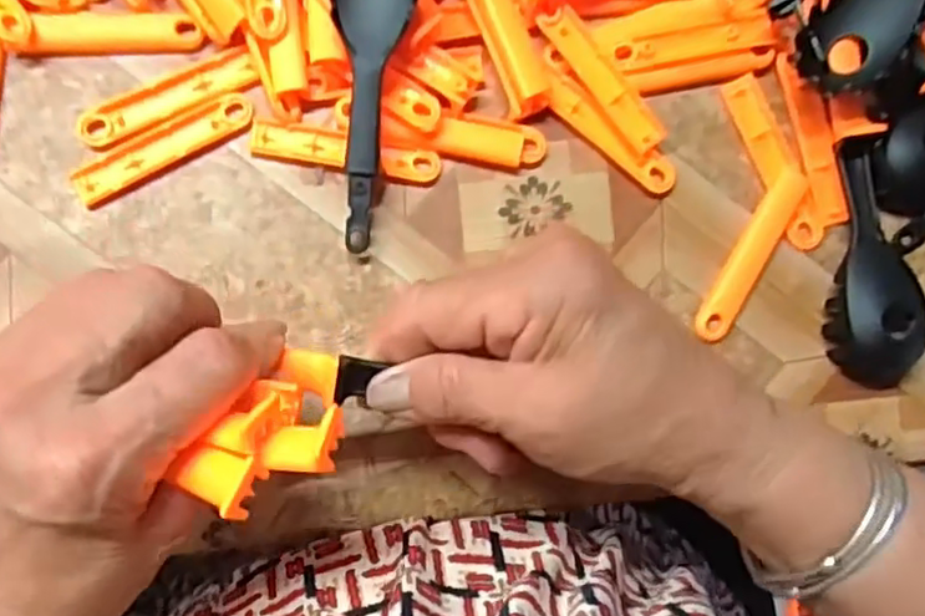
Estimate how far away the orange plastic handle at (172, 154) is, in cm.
31.1
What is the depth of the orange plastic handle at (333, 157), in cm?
31.6
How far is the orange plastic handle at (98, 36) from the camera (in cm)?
31.0
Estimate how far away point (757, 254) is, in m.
0.323
